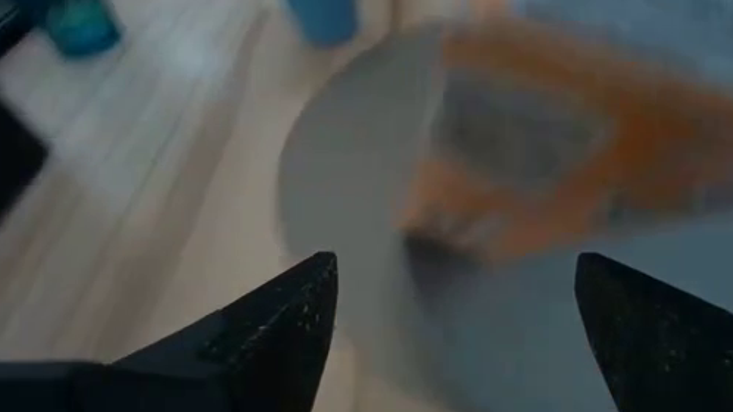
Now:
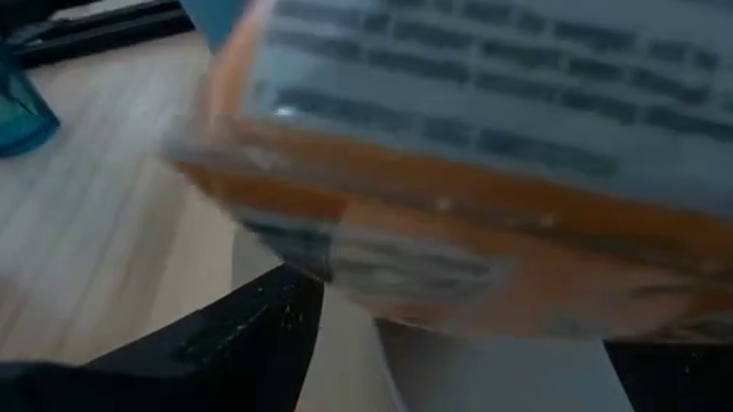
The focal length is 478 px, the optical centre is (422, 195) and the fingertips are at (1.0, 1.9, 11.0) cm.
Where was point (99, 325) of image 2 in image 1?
[151, 222]
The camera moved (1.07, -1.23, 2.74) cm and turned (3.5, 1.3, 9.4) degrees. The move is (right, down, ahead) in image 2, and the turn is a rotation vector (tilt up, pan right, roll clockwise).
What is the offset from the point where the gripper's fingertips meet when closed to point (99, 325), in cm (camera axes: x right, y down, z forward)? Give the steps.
In image 1: (151, 222)
Lens distortion: small
Without the rotation = (151, 222) rotated by (-3.5, -1.3, -9.4) degrees = (145, 298)
Disparity in x = 145 - 99 = 46 px
Pixels from centre = 145 - 422 = -277 px
Depth = (focal length · move right - pixels from centre · move ahead) / disparity = (478 · 1.07 - (-277) · 2.74) / 46 = (511.46 - (-758.98)) / 46 = 1270.44 / 46 = 27.6 cm
Right of the camera ≈ -18.9 cm
Down from the camera ≈ 7.6 cm
Offset = (right, down, depth) - fingertips = (-18.9, 7.6, 27.6) - (1.0, 1.9, 11.0) = (-19.9, 5.7, 16.6) cm
Would closing now pinch that exact spot? no
